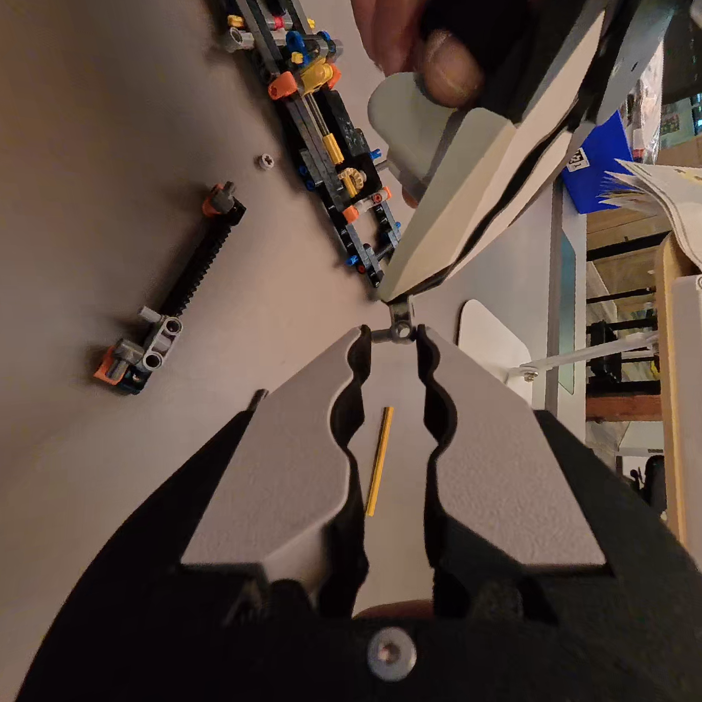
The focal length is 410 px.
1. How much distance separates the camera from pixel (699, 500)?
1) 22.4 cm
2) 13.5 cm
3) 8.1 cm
1
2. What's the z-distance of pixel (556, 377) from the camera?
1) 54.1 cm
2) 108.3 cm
1
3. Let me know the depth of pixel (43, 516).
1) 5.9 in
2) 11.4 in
1
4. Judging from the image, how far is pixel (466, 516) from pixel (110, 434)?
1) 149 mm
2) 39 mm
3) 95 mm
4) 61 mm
1
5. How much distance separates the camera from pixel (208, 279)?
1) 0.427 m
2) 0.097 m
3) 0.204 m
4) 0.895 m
3
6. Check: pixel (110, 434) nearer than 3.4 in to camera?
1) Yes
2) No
2
